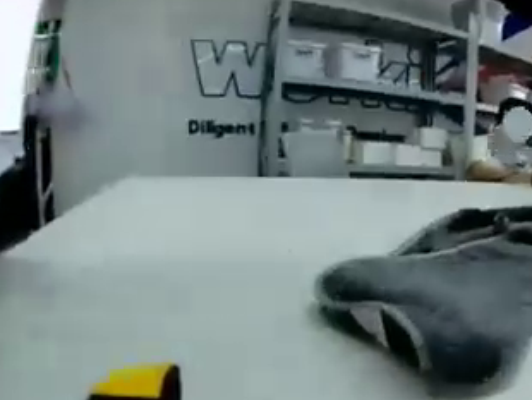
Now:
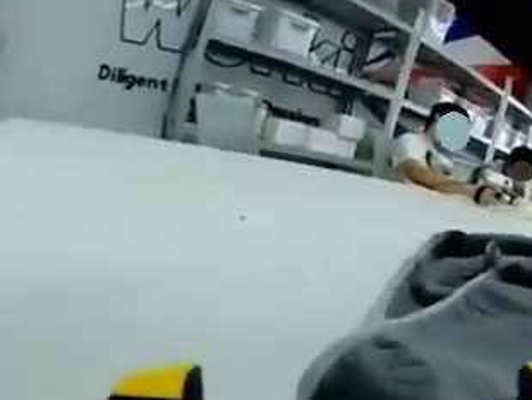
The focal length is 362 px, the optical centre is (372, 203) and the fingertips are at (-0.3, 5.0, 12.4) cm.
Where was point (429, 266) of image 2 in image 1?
[439, 238]
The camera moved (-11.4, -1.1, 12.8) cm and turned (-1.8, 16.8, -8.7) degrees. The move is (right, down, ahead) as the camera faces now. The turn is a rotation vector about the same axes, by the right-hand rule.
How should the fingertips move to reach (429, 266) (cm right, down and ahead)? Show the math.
Same point in image 1: (439, 238)
Lens distortion: small
Corrected for the turn = (439, 238) rotated by (1.8, -16.8, 8.7) degrees = (327, 228)
Shift in x = 327 - 429 = -102 px
Pixels from centre = 327 - 372 = -45 px
Depth = (focal length * move right - pixels from centre * move ahead) / shift = (362 * (-11.4) - (-45) * 12.8) / (-102) = (-4126.8 - (-576)) / (-102) = -3550.8 / (-102) = 34.8 cm
Right of the camera: about 5.7 cm
Down from the camera: about 6.3 cm
From the fingertips = (right, down, depth) - fingertips = (5.7, 6.3, 34.8) - (-0.3, 5.0, 12.4) = (6.0, 1.3, 22.4) cm
Between the fingers? no
